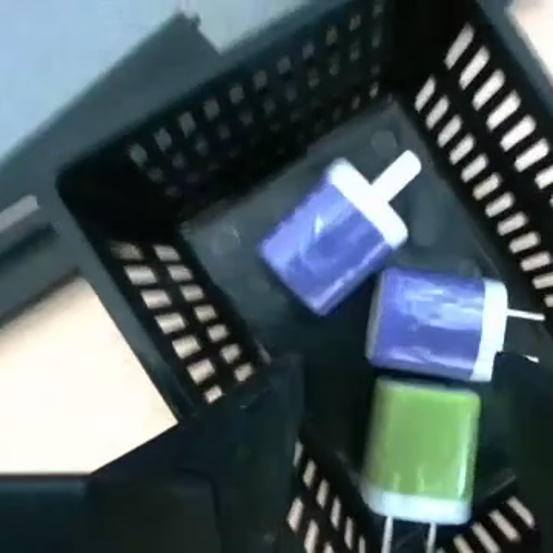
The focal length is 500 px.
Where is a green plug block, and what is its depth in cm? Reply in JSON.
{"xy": [421, 446], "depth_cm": 12.3}
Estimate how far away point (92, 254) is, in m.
0.09
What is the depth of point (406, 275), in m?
0.12
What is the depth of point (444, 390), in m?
0.13
